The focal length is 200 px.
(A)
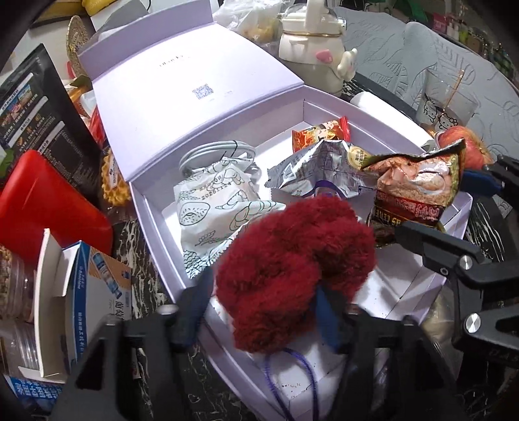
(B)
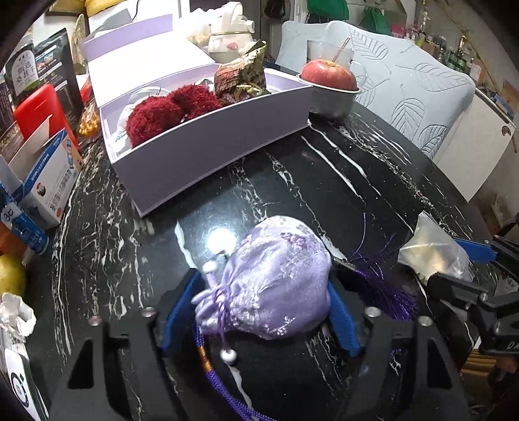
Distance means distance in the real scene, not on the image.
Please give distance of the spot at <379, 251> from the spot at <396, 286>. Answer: 0.03 m.
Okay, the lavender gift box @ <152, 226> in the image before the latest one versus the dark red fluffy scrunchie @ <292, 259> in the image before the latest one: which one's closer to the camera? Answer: The dark red fluffy scrunchie.
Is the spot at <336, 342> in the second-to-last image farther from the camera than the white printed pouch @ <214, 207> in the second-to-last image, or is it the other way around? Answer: The white printed pouch @ <214, 207> in the second-to-last image.
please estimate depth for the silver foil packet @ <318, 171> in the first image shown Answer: 0.15 m.
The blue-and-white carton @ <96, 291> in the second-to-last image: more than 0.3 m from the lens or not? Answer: No.
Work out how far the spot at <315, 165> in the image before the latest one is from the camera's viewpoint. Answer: 0.15 m.
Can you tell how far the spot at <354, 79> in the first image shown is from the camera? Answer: 0.32 m.
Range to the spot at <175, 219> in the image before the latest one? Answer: 0.19 m.
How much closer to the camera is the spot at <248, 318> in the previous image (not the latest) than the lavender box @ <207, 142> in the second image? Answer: 0.06 m.
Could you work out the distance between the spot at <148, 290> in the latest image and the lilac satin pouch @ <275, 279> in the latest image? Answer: 0.09 m.
